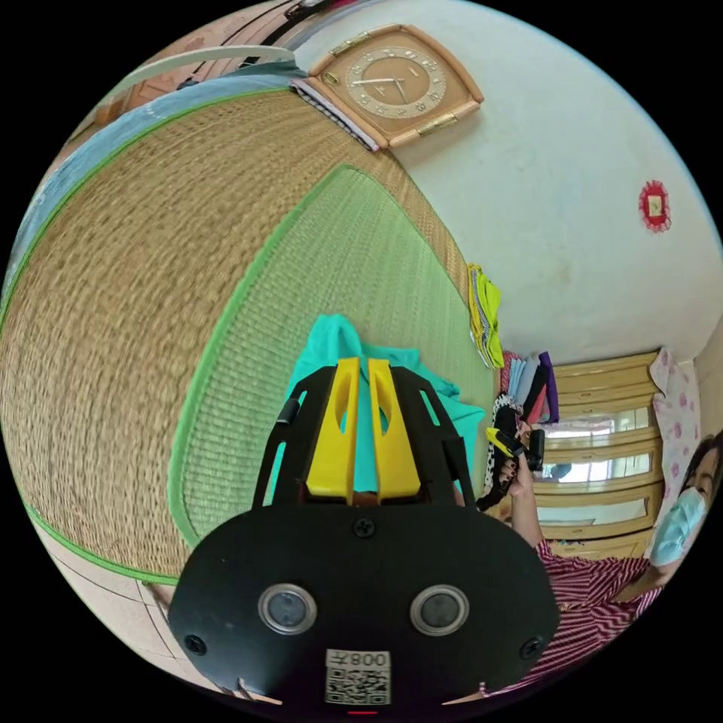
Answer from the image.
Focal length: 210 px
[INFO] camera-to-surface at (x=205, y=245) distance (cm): 15.0
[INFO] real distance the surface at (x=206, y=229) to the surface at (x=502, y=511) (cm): 213.7
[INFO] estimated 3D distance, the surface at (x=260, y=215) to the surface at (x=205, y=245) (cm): 7.9
